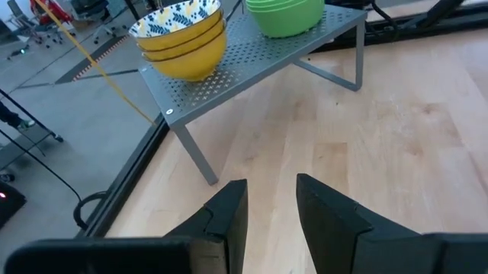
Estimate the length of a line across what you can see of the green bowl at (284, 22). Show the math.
Physical span ~ 8.8 cm
Opposite edges: (257, 23), (321, 15)
Span in the image = sqrt((321 - 257)**2 + (23 - 15)**2) = 64 px
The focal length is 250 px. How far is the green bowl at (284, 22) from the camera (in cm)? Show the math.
Depth = focal length * physical span / span in the image = 250 * 8.8 / 64 = 34.4 cm
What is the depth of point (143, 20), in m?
0.33
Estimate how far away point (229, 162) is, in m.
0.41
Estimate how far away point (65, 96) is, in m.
3.01
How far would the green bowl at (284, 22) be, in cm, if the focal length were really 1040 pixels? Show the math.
Depth = focal length * physical span / span in the image = 1040 * 8.8 / 64 = 143.0 cm
